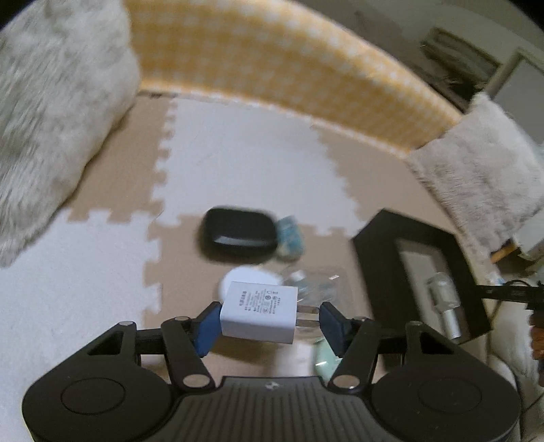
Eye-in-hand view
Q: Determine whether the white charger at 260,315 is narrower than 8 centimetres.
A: Yes.
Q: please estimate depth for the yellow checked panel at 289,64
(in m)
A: 0.359 metres from the camera.
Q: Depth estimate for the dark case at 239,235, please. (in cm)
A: Estimated at 22.7 centimetres.
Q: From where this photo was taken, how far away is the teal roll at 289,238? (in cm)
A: Roughly 24.5 centimetres.
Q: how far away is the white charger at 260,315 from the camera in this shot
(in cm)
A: I'd estimate 13.5 centimetres.
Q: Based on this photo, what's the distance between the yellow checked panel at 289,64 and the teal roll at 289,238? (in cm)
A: Looks like 33.1 centimetres.
